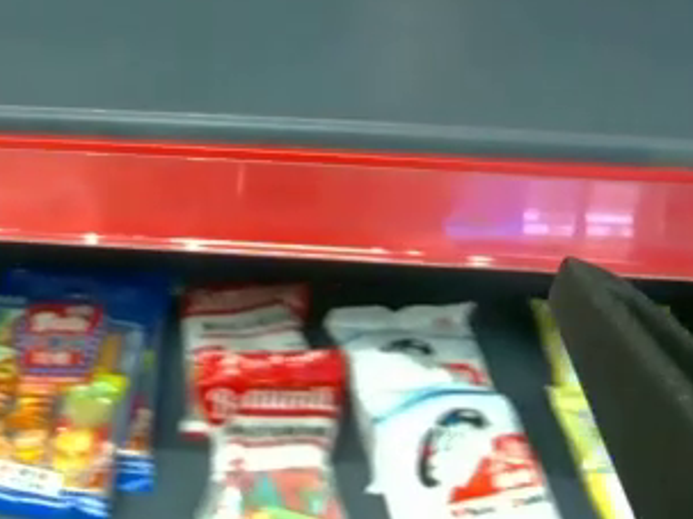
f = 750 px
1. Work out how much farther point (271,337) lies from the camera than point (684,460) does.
54.4 cm
